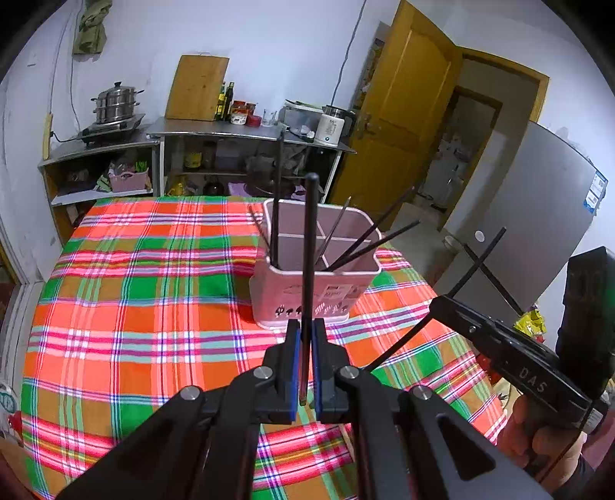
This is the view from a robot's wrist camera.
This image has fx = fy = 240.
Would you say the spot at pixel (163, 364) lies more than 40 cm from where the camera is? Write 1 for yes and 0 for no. 0
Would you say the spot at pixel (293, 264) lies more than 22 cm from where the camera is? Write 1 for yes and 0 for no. 1
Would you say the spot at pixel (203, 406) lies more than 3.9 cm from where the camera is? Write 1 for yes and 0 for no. 1
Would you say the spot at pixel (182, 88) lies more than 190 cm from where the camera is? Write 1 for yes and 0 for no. 0
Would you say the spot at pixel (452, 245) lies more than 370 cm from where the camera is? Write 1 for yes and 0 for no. 0
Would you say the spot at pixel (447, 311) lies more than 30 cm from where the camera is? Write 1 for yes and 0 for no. 0
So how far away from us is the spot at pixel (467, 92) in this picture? Approx. 188.6 cm
